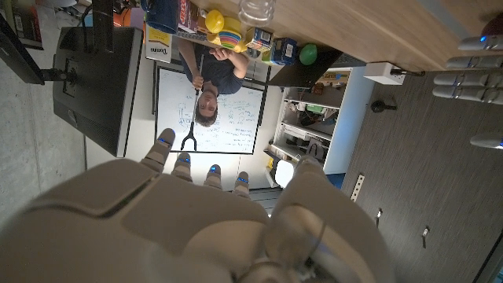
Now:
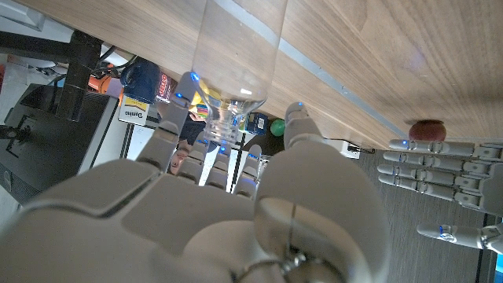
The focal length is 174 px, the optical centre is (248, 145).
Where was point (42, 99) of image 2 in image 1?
[76, 41]
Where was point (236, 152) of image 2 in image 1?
[260, 92]
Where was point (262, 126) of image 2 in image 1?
[290, 54]
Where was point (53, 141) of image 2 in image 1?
[96, 81]
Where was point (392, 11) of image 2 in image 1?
out of view
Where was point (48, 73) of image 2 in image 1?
[73, 14]
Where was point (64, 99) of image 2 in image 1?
[97, 28]
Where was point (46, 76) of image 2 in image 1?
[72, 17]
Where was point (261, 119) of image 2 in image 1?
[289, 46]
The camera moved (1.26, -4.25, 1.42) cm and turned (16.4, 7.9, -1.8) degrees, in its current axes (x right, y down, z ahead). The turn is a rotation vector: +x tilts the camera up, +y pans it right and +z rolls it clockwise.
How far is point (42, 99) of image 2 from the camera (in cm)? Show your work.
Match in image 1: (76, 41)
Lens distortion: small, but non-square pixels can throw off triangulation
Estimated depth ≈ 64.0 cm
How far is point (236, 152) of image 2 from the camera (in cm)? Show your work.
Match in image 1: (260, 92)
Lens distortion: small
With the camera's turn undone = (260, 92) rotated by (-16.4, -7.9, 1.8) degrees = (237, 143)
Disparity in y = 143 - 152 = -9 px, too small to triangulate
Estimated depth ≈ 215.8 cm
